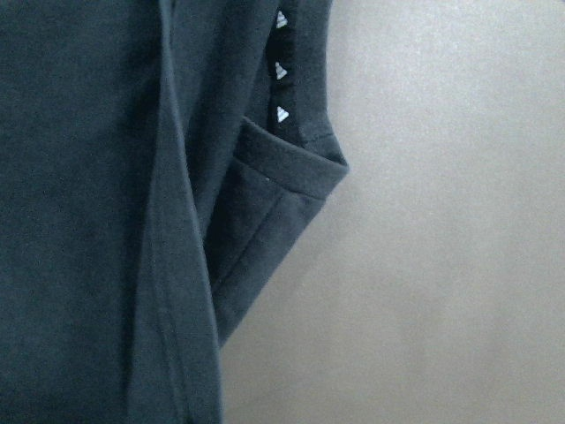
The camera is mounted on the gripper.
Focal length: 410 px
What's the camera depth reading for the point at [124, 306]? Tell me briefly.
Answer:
It's roughly 0.148 m from the lens.
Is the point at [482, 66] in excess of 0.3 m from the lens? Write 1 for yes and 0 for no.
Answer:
0
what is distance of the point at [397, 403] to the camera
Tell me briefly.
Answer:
Approximately 0.166 m.
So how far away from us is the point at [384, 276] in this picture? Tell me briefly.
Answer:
Close to 0.170 m.
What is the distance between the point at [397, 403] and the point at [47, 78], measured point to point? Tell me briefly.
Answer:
Estimated: 0.185 m.
